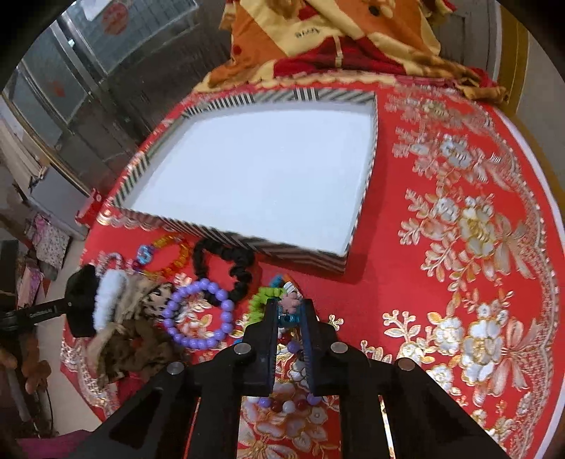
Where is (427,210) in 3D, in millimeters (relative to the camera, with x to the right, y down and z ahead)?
(129, -36, 163)

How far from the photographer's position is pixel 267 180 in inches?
8.47

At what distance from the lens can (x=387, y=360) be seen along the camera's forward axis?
12.6cm

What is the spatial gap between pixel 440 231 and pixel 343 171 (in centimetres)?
10.8

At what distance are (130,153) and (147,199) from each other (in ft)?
3.86

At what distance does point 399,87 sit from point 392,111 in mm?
108

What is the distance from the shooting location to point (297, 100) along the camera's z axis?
25.0 centimetres

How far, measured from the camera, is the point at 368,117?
22.8cm

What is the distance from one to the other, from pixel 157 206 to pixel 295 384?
0.860 ft

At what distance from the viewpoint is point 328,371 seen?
66 mm

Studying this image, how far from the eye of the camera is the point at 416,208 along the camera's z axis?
6.57 inches

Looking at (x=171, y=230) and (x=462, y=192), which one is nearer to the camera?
(x=462, y=192)

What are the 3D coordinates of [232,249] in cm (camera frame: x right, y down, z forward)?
(-4.5, -0.1, 18.1)

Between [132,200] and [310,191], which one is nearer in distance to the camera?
[310,191]

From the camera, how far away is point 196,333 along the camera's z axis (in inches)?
6.59

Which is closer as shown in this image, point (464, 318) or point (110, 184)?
point (464, 318)

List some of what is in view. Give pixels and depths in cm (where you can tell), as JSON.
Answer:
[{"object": "black scrunchie", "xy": [226, 258], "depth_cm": 18.3}, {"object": "purple bead bracelet", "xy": [198, 314]}, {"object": "mixed bead bracelet", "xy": [288, 320]}, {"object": "striped tray", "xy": [247, 244], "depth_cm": 16.4}, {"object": "black fabric band", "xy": [81, 300]}]

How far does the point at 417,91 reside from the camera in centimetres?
24.9
